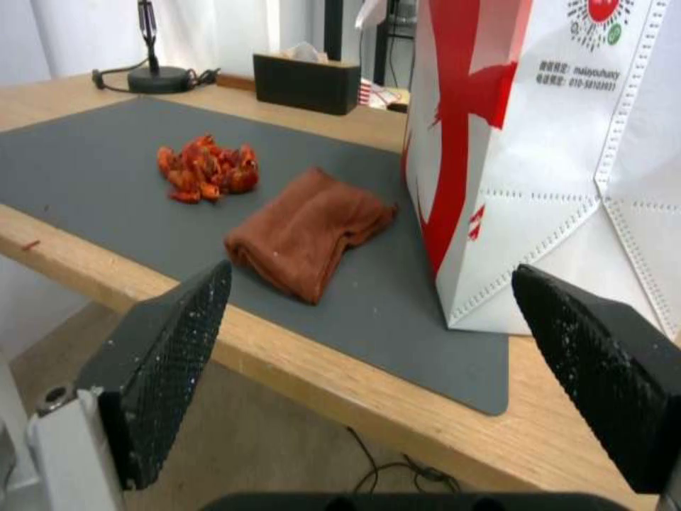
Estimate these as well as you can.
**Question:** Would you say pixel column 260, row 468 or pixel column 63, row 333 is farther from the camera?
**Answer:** Pixel column 63, row 333

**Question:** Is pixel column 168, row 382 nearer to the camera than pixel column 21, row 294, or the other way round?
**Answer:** Pixel column 168, row 382

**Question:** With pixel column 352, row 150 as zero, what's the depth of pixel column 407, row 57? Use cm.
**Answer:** ~108.7 cm

